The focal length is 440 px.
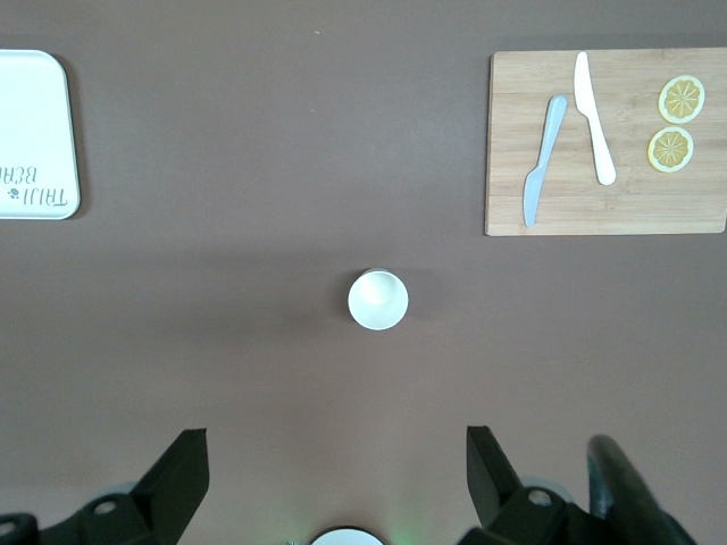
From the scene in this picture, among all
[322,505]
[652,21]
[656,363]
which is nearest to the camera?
[652,21]

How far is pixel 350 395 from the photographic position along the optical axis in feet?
2.207

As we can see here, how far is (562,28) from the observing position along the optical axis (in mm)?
569

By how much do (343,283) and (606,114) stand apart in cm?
42.3

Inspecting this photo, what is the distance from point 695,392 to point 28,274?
1016 mm

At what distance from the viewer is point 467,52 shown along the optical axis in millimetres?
576

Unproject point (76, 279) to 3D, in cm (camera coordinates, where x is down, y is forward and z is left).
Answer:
(0.8, 64.2, 42.6)

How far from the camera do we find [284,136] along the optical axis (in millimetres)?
599

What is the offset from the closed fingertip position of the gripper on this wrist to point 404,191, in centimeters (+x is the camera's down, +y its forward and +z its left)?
(-17.5, 44.8, -6.5)

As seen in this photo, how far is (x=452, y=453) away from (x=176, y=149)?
0.611 metres

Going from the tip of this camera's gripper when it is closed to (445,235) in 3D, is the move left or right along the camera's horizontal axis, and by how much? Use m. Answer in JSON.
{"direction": "right", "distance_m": 0.124}

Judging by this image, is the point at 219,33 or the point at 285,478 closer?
the point at 219,33

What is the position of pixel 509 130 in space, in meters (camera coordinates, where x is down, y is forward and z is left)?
(-0.193, 0.586, -0.192)

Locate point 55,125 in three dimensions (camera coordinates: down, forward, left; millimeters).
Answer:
(-203, 593, 424)

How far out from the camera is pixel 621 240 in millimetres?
620

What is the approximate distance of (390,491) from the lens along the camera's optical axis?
70.4cm

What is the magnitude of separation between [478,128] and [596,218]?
0.207 metres

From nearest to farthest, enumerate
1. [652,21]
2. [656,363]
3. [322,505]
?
[652,21]
[656,363]
[322,505]

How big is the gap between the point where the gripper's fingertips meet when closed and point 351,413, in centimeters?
53.8

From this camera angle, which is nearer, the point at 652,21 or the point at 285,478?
the point at 652,21

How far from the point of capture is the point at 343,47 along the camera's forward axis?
57.6cm

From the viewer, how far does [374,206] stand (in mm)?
617

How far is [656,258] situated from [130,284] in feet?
2.505

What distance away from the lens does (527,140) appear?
1.928ft

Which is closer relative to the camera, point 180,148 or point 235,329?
point 180,148

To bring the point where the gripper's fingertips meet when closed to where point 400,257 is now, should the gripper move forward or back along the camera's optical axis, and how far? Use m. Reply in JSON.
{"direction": "forward", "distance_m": 0.467}

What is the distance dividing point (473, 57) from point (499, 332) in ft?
1.258
